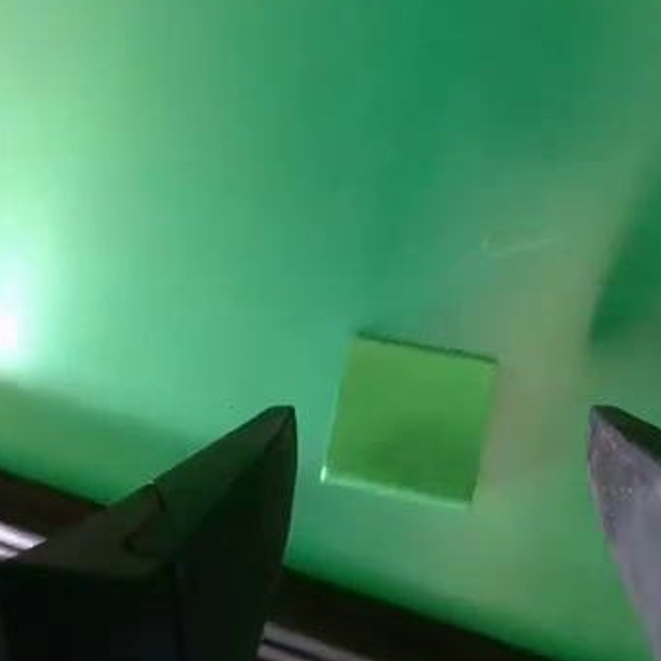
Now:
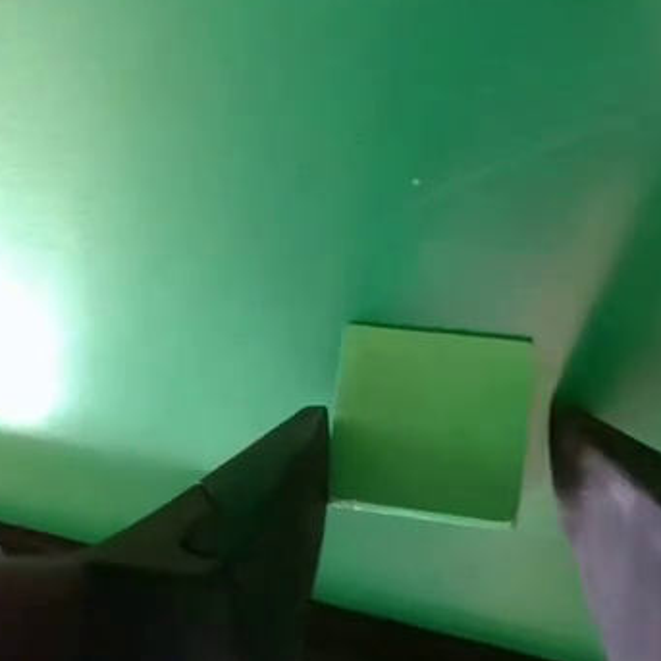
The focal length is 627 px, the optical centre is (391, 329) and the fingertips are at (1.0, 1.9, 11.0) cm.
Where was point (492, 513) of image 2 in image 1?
[452, 494]
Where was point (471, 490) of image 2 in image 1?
[436, 474]
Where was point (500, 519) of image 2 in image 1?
[458, 499]
